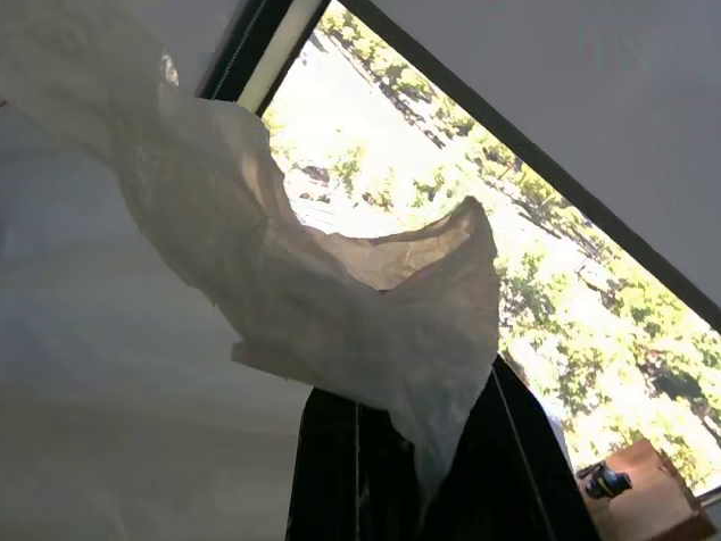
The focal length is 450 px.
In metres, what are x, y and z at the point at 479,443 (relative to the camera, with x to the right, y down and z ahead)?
(0.017, 0.024, 0.062)

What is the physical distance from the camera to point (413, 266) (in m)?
0.099

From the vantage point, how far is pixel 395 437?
6.3cm

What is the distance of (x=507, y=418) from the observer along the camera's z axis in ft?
0.208

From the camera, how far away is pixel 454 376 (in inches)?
2.62

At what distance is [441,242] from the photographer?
99mm

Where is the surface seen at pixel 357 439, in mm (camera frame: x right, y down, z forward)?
(0, 23, 61)

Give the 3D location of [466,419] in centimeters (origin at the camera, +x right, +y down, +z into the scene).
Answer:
(1.5, 2.1, 6.4)

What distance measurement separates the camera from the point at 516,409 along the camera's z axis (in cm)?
6.5

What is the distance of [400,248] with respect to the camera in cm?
10.6

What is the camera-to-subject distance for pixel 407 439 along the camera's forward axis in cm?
6.4

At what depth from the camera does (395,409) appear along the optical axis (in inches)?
2.56
